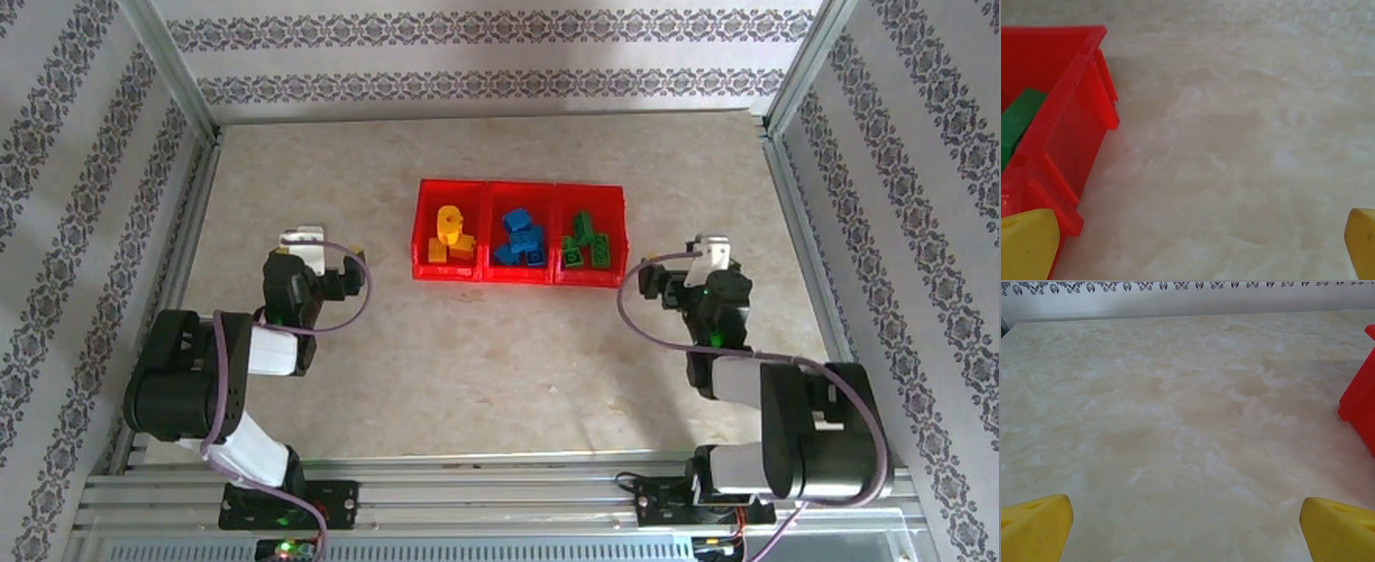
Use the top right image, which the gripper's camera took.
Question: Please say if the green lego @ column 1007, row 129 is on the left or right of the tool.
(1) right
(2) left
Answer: (2)

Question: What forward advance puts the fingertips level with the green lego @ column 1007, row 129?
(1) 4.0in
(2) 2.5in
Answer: (1)

